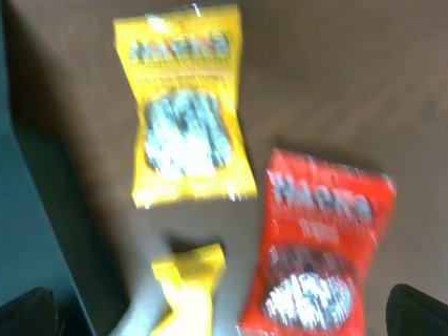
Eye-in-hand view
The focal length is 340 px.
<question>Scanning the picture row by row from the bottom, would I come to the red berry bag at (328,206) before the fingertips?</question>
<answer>Nope.</answer>
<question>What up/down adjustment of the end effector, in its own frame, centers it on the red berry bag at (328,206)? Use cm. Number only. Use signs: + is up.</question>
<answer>-6.7</answer>
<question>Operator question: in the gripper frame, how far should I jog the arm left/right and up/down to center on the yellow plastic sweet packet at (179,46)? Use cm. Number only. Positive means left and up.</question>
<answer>(3.5, 6.0)</answer>
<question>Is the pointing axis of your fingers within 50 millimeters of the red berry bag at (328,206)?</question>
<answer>Nope.</answer>
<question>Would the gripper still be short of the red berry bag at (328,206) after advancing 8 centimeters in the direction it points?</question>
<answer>Yep.</answer>
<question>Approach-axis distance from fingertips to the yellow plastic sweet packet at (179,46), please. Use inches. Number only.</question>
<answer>9.9</answer>
